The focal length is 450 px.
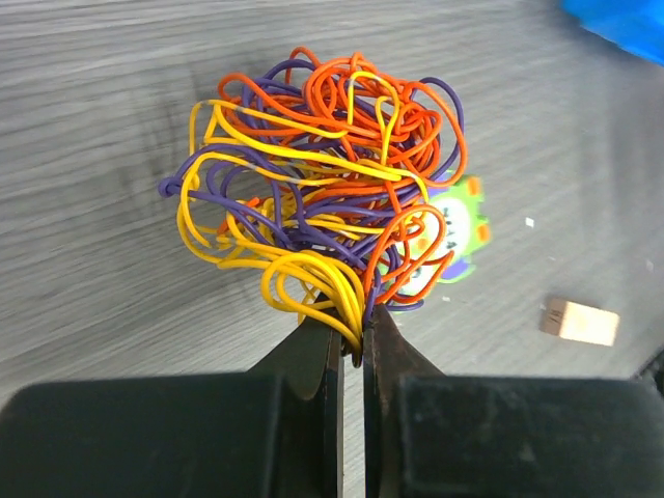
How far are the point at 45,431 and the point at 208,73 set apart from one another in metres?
0.15

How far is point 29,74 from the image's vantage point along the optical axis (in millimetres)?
136

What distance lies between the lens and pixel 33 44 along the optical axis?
0.445 ft

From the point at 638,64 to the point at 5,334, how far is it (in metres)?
0.40

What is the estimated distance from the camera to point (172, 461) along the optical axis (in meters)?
0.03

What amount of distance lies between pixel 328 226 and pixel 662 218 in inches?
15.03

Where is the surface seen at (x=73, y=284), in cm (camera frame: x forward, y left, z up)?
(15.0, 8.3, -1.2)

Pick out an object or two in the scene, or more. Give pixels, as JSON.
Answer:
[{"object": "cables", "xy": [324, 198]}]

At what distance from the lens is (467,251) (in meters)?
0.22

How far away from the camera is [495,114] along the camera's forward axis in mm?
241

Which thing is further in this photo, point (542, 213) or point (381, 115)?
point (542, 213)

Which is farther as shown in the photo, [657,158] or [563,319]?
[657,158]

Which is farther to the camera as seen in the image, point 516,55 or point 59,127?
point 516,55

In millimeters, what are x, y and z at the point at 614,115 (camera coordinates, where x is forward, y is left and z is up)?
(306, -203, 96)

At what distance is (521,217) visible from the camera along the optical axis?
0.873 ft

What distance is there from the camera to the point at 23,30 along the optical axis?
13.4 cm

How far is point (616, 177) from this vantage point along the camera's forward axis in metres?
0.32

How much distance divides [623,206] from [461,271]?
0.666ft
